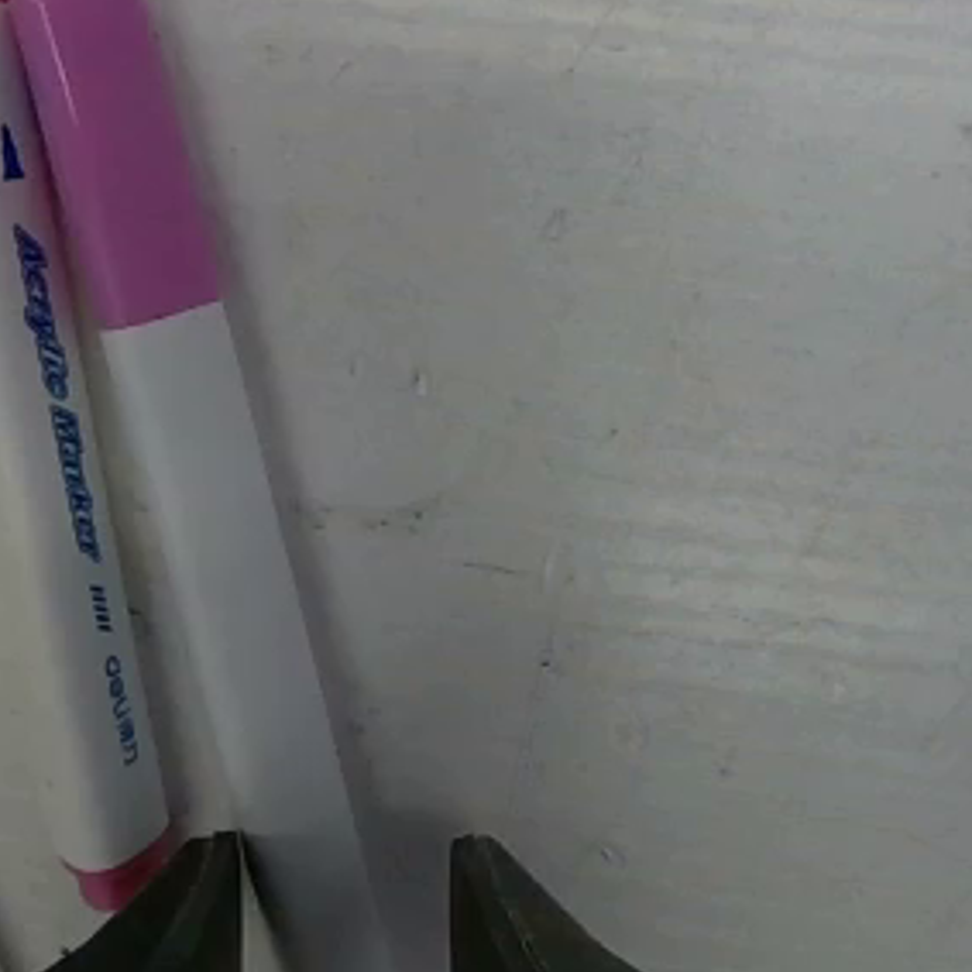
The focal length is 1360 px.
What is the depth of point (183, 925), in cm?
10.9
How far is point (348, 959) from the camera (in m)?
0.15
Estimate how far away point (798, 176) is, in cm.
13.0
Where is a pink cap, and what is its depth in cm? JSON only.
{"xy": [139, 228], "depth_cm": 12.5}
